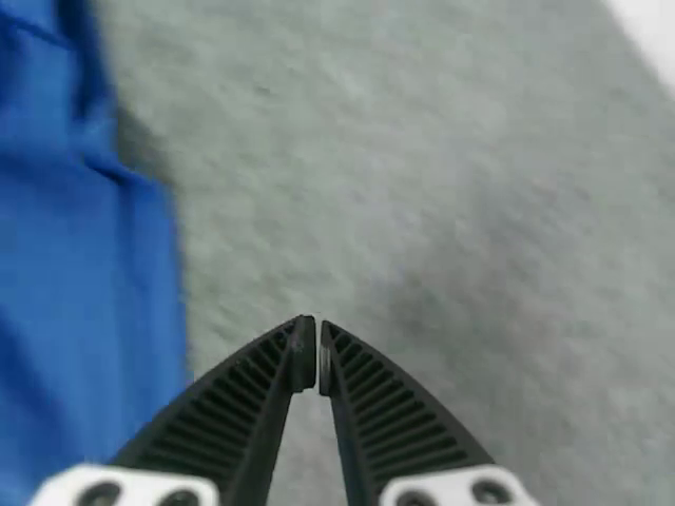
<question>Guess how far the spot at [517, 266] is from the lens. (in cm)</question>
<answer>25.9 cm</answer>
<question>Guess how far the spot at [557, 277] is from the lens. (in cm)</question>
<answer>26.6 cm</answer>
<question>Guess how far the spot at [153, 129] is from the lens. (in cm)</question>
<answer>20.9 cm</answer>
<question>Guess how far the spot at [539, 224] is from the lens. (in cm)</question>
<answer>26.4 cm</answer>
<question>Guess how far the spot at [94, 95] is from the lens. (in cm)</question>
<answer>20.0 cm</answer>
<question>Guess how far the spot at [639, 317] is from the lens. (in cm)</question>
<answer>28.1 cm</answer>
